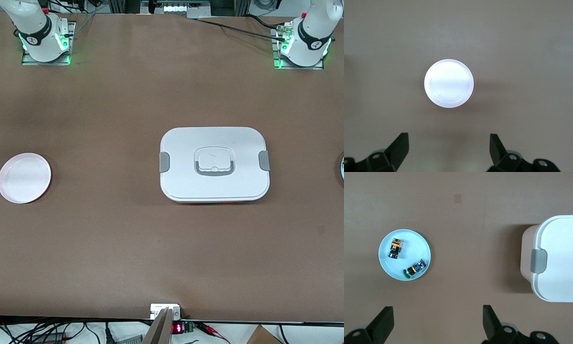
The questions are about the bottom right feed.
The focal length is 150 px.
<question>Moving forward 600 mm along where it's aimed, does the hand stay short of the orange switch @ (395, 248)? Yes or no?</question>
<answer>No.</answer>
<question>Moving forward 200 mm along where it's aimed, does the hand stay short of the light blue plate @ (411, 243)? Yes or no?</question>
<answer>Yes.</answer>
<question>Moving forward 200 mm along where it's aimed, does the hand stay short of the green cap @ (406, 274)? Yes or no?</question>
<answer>Yes.</answer>
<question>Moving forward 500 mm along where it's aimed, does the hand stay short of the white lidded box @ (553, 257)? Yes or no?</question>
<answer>No.</answer>
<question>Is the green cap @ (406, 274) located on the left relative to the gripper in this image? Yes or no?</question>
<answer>Yes.</answer>
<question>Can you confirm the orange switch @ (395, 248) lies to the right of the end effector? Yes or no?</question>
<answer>No.</answer>
